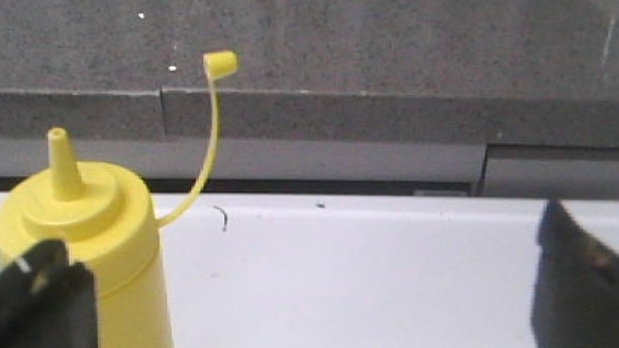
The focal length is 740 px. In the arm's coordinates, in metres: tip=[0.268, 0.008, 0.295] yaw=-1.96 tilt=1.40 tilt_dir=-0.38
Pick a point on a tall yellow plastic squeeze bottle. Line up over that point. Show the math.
Tall yellow plastic squeeze bottle: pixel (92, 205)
Going straight down, the gripper lands: below the picture
Gap right in the picture ≈ -0.085 m
Gap up in the picture ≈ 0.137 m
Picture right, in the arm's axes = (cos(yaw), sin(yaw)) = (cos(-1.96), sin(-1.96)) = (-0.379, -0.925)
Picture up, in the arm's axes = (-sin(yaw), cos(yaw)) = (0.925, -0.379)
Move = gap right * picture right + gap up * picture up = -0.085 * (-0.379, -0.925) + 0.137 * (0.925, -0.379) = (0.159, 0.027) m
Target = tip + move = (0.268, 0.008) + (0.159, 0.027) = (0.427, 0.035) m
Length of the move = sqrt(0.159^2 + 0.027^2) = 0.161 m
Already lined up (within 0.02 m)? 0.161 >= 0.02, so no
